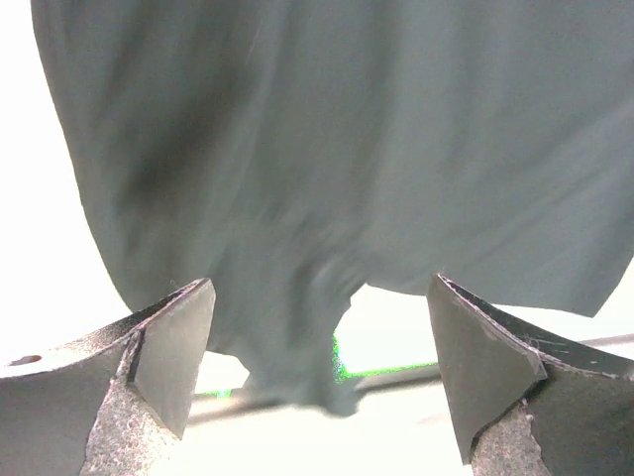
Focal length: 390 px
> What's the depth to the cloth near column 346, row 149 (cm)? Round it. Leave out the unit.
26
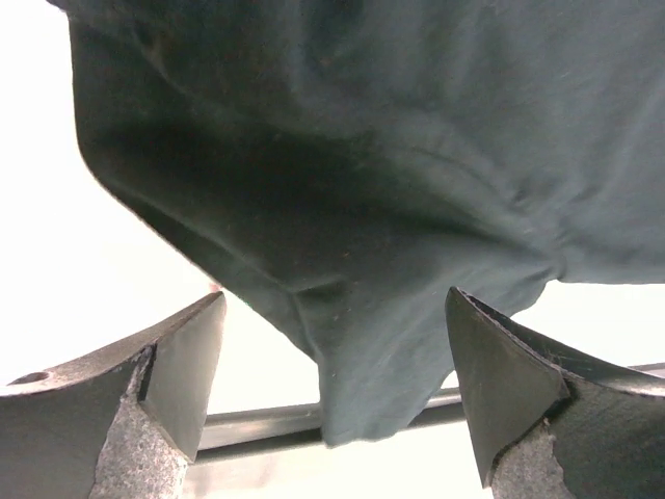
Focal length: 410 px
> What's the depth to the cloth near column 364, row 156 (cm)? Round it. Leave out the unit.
14
